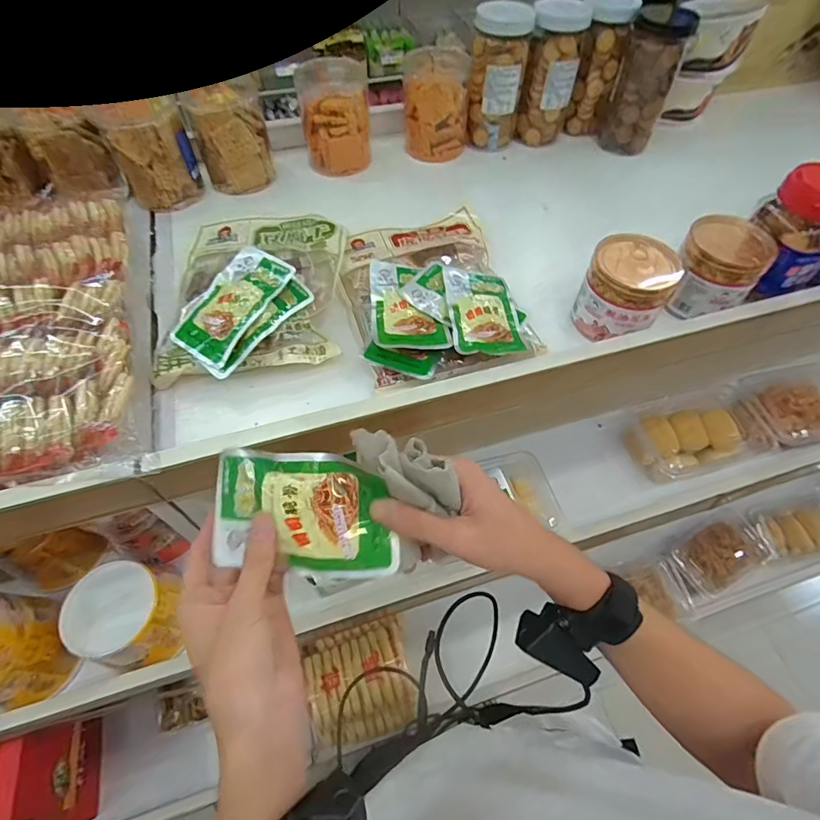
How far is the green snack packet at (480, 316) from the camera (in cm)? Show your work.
Edge pixels: (485, 273), (485, 355)
Physical size ~ 9.9 cm
Apparent size = 355 - 273 = 82 px
Focal length ~ 460 px
Distance = focal length * physical size / apparent size = 460 * 9.9 / 82 = 55.5 cm
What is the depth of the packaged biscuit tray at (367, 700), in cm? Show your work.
Edge pixels: (343, 628), (370, 743)
Physical size ~ 22.0 cm
Apparent size = sqrt((370 - 343)**2 + (743 - 628)**2) = 118 px
Distance = focal length * physical size / apparent size = 460 * 22.0 / 118 = 85.8 cm
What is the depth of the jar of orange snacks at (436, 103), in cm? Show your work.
Edge pixels: (436, 45), (436, 163)
Physical size ~ 20.6 cm
Apparent size = 163 - 45 = 118 px
Distance = focal length * physical size / apparent size = 460 * 20.6 / 118 = 80.3 cm
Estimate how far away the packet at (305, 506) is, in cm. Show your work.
Edge pixels: (213, 522), (399, 539)
Physical size ~ 13.7 cm
Apparent size = sqrt((399 - 213)**2 + (539 - 522)**2) = 187 px
Distance = focal length * physical size / apparent size = 460 * 13.7 / 187 = 33.7 cm
